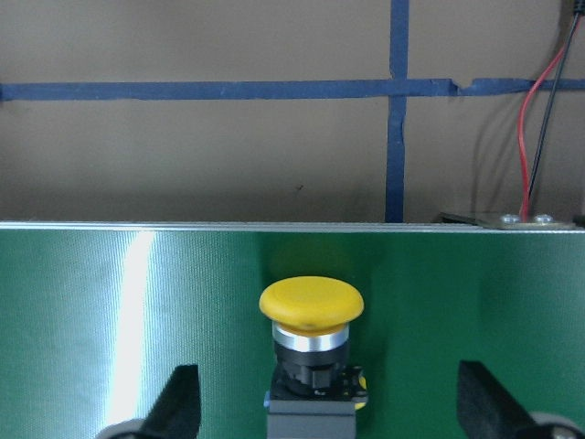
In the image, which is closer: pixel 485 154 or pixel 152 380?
pixel 152 380

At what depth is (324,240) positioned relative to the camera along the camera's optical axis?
181 mm

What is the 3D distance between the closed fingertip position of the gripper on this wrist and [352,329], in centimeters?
3.0

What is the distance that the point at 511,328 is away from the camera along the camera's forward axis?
18.2 cm

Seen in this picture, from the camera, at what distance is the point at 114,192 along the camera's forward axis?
254 mm

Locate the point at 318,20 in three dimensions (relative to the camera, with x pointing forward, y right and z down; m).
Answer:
(0.241, 0.014, -0.113)

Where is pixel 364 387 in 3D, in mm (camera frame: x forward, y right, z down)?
(171, 28, 67)

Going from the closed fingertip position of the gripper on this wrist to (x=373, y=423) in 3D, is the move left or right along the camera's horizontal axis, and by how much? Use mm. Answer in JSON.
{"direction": "right", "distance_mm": 23}

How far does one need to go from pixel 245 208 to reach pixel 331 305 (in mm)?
107

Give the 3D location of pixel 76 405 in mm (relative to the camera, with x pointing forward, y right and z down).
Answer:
(192, -99, 84)

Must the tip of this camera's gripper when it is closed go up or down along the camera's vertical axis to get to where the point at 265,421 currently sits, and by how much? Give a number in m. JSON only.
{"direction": "down", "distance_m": 0.032}

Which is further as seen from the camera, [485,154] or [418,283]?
[485,154]

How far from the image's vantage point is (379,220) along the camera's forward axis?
24.9 cm

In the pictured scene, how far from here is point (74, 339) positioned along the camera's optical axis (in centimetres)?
19.0

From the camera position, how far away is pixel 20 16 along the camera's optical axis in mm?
248

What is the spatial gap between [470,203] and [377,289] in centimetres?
10.1

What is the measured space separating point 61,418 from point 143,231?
95 mm

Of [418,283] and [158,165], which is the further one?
[158,165]

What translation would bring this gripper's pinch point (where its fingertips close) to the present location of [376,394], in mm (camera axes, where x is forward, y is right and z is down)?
(26, 24, 19)

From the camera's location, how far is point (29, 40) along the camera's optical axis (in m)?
0.25

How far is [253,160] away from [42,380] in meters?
0.15

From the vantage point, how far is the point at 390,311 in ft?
0.60

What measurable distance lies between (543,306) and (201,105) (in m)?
0.20

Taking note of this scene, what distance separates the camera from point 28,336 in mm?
190

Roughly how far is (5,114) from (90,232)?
12.8 centimetres
